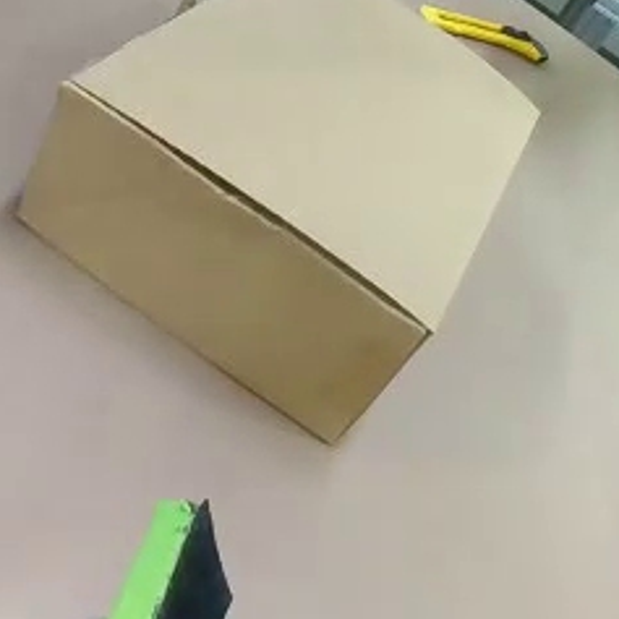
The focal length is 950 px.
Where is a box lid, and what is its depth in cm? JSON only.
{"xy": [312, 90], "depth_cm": 45.0}
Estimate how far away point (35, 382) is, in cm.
35.8
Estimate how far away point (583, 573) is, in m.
0.441
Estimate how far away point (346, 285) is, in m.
0.371
